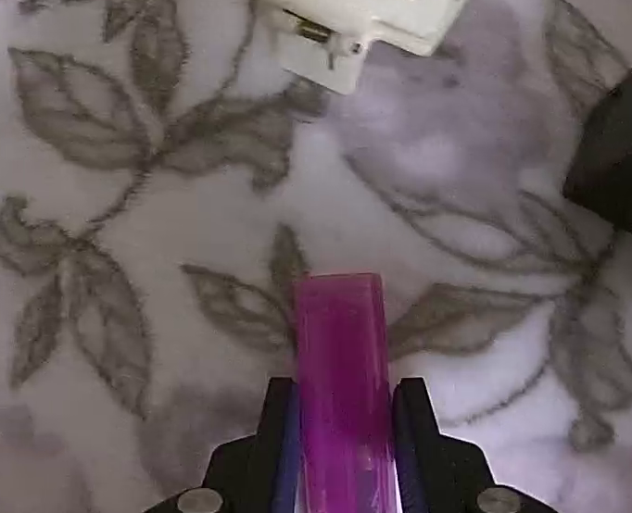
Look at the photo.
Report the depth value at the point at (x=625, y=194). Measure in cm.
Its depth is about 11.1 cm.
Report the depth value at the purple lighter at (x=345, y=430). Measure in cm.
Its depth is about 11.6 cm.
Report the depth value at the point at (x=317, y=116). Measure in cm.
Its depth is about 13.9 cm.
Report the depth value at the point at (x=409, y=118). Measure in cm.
Its depth is about 13.7 cm.
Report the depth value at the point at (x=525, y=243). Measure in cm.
Its depth is about 13.1 cm.
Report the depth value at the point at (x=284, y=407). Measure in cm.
Its depth is about 10.9 cm.
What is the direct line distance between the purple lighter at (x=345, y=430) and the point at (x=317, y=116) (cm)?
About 7.5 cm.
